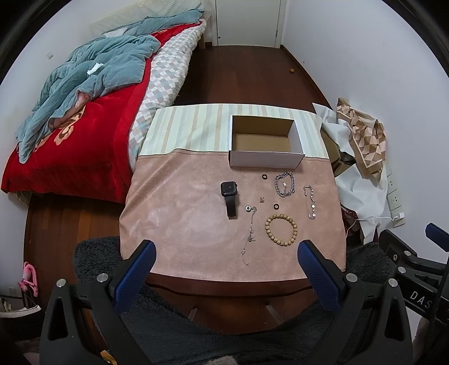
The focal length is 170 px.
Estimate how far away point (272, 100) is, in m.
1.201
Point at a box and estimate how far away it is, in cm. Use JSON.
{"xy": [259, 141], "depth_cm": 47.3}
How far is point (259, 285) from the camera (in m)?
0.329
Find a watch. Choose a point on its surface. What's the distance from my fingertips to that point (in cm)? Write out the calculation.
Where the fingertips would meet: at (225, 235), depth ≈ 13.1 cm
Watch: at (228, 188), depth ≈ 36.9 cm
Forward = object depth - fingertip depth = 36.9 - 13.1 = 23.8 cm
Right of the fingertips ≈ 0.6 cm
Down from the fingertips ≈ -4.0 cm
Straight-line distance = sqrt(forward^2 + right^2 + down^2) = sqrt(23.8^2 + 0.6^2 + (-4.0)^2) = 24.1 cm
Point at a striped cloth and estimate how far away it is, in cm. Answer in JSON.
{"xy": [200, 127], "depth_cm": 48.6}
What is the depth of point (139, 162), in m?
0.454
